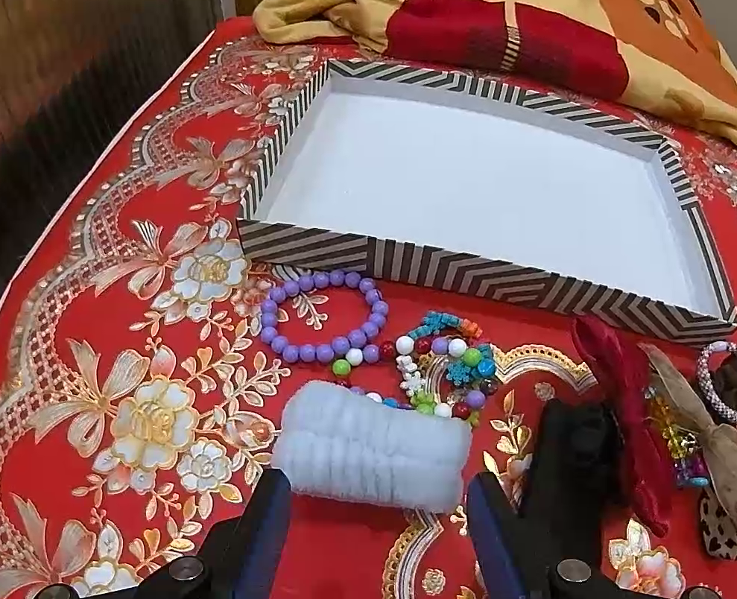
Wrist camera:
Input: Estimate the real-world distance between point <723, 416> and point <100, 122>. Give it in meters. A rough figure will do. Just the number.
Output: 0.68
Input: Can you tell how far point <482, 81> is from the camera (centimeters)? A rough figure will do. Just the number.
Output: 37
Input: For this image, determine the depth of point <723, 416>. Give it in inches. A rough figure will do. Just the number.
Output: 8
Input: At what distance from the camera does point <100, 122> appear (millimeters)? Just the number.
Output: 483
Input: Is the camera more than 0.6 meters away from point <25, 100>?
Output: No
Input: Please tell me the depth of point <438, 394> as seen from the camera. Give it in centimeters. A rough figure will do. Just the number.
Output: 23
